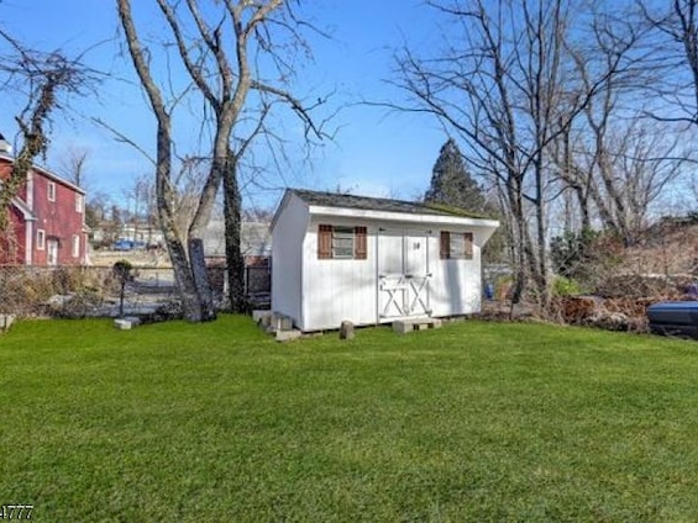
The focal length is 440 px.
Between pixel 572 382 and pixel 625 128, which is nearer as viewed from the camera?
pixel 572 382

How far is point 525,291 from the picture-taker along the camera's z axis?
33.8ft

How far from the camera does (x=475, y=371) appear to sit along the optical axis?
5.04 metres

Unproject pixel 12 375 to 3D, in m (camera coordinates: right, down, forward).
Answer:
(-3.57, 1.22, 4.82)

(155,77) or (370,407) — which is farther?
(155,77)

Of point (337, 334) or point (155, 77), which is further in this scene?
point (155, 77)

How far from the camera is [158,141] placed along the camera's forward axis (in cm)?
930

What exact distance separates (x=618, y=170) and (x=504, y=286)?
1003cm

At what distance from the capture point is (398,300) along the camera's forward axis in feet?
27.0

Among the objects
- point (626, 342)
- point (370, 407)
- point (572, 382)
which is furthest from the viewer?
point (626, 342)

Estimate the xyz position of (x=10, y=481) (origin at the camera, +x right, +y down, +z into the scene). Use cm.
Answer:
(-190, 124, 255)

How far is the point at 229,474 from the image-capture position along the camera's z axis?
2.63 metres

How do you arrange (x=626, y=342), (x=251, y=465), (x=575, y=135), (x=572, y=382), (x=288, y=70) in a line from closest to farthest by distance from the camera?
(x=251, y=465), (x=572, y=382), (x=626, y=342), (x=288, y=70), (x=575, y=135)

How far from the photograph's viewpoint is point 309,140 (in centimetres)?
1179

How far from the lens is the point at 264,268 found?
11295mm

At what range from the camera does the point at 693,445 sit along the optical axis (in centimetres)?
296

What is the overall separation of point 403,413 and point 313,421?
2.46ft

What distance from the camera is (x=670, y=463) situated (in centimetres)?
271

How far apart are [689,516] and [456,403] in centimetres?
191

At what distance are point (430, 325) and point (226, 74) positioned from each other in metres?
7.08

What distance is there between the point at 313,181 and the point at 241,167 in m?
2.80

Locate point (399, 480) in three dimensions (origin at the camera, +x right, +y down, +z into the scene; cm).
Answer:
(29, 126, 254)

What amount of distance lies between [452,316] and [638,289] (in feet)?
13.3
